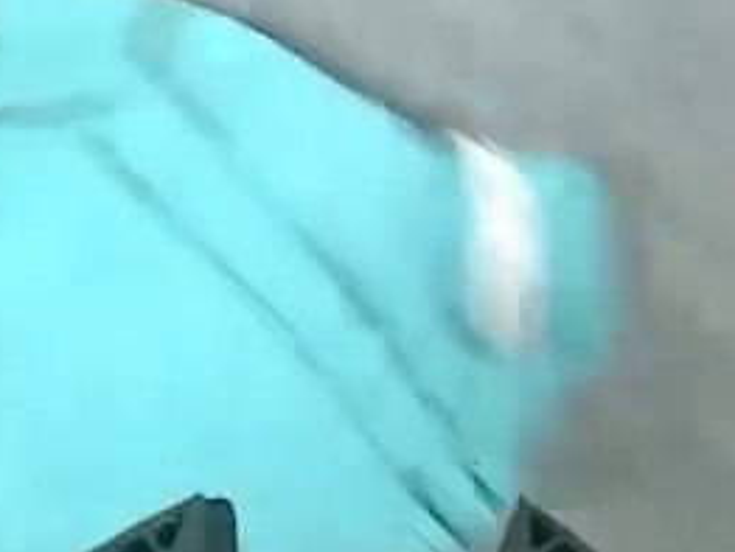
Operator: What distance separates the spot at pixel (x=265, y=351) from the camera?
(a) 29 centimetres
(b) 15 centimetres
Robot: a
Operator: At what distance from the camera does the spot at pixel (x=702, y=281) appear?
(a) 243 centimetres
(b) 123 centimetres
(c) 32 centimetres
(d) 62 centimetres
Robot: c
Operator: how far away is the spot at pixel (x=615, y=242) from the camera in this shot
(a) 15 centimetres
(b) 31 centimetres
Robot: b
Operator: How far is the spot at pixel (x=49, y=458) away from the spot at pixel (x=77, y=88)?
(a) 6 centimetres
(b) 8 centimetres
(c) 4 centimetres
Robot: b
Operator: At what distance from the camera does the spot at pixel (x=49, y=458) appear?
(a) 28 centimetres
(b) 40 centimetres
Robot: a
